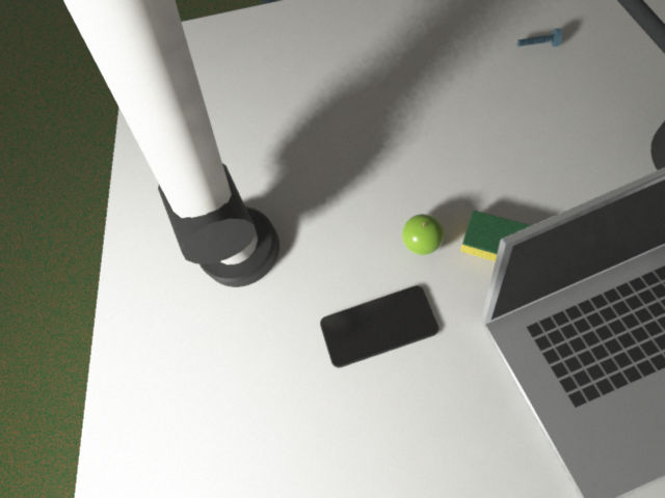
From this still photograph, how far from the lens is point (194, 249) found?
0.558 m

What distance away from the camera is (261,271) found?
672 mm

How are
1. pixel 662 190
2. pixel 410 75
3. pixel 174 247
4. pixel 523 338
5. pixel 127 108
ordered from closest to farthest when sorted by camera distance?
pixel 127 108 → pixel 662 190 → pixel 523 338 → pixel 174 247 → pixel 410 75

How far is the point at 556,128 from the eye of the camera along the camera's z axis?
0.719 meters

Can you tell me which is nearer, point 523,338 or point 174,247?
point 523,338

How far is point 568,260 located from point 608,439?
22.3 centimetres

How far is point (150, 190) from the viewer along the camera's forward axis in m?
0.793

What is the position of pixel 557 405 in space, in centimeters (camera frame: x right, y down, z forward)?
(28.2, 19.6, 55.5)

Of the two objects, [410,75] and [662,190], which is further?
[410,75]

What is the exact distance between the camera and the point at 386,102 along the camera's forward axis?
2.591 feet

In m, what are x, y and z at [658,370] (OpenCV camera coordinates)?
(0.406, 0.152, 0.553)

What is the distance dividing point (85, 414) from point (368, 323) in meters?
0.438

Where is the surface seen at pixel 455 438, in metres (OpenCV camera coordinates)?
(0.158, 0.243, 0.569)

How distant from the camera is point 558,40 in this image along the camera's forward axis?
2.495 ft

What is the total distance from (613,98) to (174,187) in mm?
700

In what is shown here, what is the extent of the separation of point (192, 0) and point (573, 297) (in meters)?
2.331

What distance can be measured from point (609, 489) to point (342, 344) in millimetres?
357

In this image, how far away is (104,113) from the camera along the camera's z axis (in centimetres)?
201.8

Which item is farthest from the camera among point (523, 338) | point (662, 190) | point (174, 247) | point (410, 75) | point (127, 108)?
point (410, 75)

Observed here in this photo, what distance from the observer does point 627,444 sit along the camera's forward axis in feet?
1.733

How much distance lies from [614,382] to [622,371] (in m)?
0.018

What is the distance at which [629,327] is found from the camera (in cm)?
57.6

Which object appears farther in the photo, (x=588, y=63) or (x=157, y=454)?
(x=588, y=63)
